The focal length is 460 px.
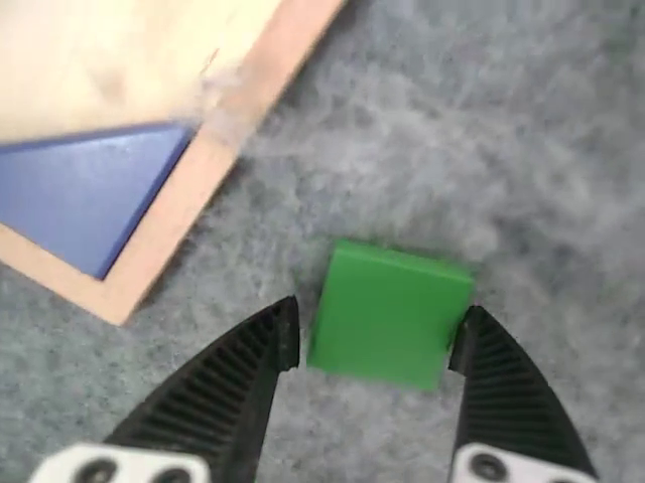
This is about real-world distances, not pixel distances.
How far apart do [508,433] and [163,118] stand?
0.104 m

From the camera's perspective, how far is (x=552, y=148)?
11.8cm

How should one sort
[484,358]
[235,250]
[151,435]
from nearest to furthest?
[151,435] < [484,358] < [235,250]

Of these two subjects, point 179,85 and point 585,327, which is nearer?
point 179,85

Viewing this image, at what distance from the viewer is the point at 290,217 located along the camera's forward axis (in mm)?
127

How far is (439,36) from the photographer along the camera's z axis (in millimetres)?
109

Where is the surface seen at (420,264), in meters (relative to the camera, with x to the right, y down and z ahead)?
(0.028, 0.007, 0.124)

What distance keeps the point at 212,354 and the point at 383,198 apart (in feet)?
0.195

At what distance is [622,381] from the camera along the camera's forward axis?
0.459ft

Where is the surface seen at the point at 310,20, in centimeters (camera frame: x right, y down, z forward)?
(-0.2, -5.0, 10.6)

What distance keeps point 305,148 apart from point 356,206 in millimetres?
21

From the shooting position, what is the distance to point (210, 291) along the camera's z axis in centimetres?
13.5

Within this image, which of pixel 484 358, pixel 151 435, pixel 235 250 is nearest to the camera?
pixel 151 435

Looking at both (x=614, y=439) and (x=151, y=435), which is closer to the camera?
(x=151, y=435)

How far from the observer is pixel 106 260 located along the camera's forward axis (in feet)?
0.421

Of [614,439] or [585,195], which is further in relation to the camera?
[614,439]

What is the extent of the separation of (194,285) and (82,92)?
5.9cm

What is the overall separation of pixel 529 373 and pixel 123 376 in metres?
0.117

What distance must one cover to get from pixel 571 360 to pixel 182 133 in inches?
5.10

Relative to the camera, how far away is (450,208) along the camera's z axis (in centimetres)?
12.5

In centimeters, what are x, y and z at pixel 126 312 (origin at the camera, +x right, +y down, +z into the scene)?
(-5.6, 2.2, 13.3)

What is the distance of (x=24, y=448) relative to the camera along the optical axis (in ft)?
0.523

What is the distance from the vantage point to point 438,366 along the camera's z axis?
132 millimetres
